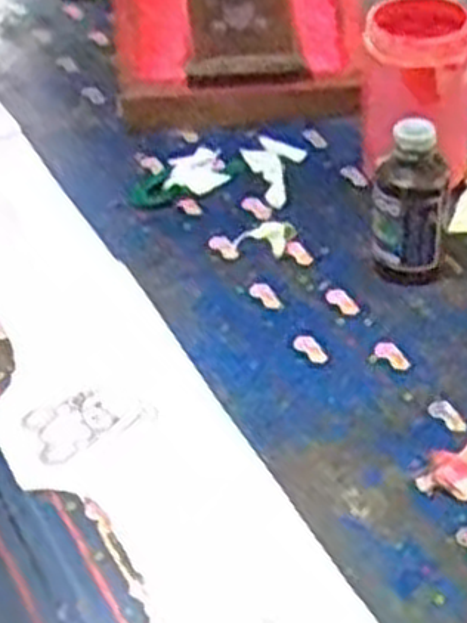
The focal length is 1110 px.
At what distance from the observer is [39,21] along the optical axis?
1.329 meters

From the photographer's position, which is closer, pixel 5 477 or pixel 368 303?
pixel 5 477

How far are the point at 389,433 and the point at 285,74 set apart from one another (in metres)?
0.442

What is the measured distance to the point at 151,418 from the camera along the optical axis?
2.672 ft

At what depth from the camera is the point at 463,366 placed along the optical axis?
33.03 inches

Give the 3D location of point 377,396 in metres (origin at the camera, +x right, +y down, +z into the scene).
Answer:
(0.106, 0.062, 0.816)

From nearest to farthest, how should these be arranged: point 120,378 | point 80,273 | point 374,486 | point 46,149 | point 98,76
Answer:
point 374,486, point 120,378, point 80,273, point 46,149, point 98,76

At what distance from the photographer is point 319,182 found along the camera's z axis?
103.1 cm

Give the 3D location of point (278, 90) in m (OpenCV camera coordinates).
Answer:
(0.045, -0.207, 1.103)

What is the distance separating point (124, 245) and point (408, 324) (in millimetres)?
256

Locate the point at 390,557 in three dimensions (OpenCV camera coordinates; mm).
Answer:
(101, 159, 705)

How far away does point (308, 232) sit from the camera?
979 millimetres

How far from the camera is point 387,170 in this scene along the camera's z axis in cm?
87.4

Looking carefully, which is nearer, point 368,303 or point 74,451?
point 74,451

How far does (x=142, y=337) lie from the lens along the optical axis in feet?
2.856

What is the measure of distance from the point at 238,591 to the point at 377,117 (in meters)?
0.441

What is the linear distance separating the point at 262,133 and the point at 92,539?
0.488m

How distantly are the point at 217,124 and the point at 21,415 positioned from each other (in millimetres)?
391

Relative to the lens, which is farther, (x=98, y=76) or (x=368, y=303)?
(x=98, y=76)

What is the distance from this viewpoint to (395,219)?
88.4cm

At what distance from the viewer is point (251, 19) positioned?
1157 millimetres

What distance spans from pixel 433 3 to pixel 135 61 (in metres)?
0.314

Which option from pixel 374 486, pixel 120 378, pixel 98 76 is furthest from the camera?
pixel 98 76
